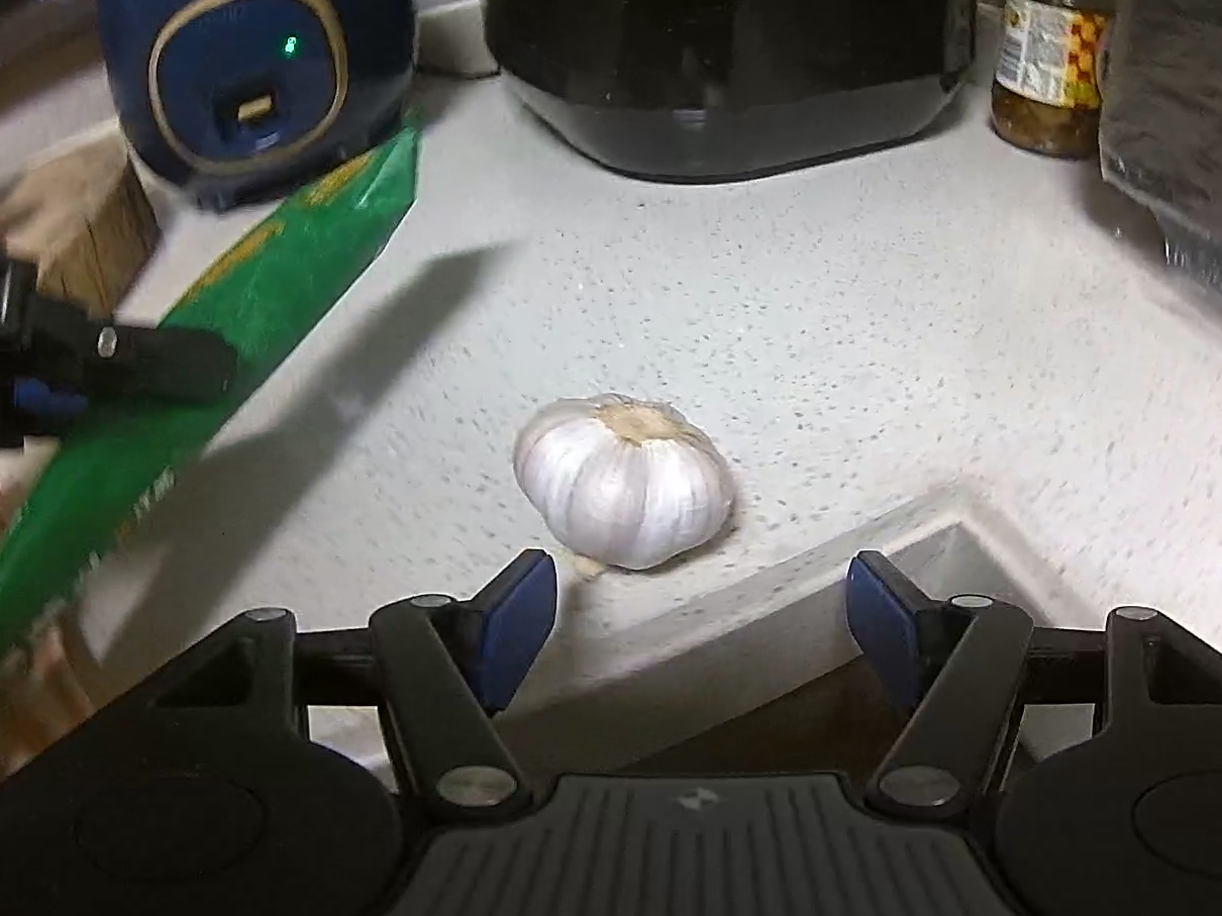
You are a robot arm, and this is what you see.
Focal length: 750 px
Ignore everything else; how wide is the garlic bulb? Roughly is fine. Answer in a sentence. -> The true width of the garlic bulb is 5 cm.
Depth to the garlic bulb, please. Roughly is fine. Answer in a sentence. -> Judging by eye, the garlic bulb is 18 cm from the camera.
